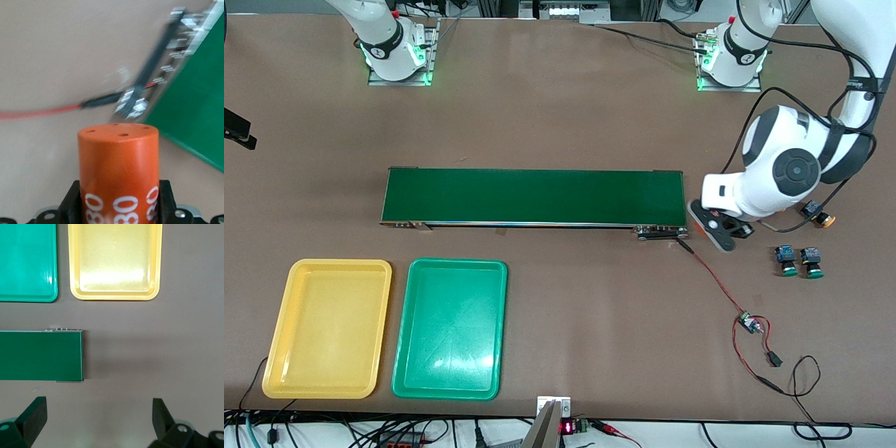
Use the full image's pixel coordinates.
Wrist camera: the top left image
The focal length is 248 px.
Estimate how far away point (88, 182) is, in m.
0.122
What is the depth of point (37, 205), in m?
0.309
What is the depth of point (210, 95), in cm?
23.4
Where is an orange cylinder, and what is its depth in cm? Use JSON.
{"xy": [117, 184], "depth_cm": 11.5}
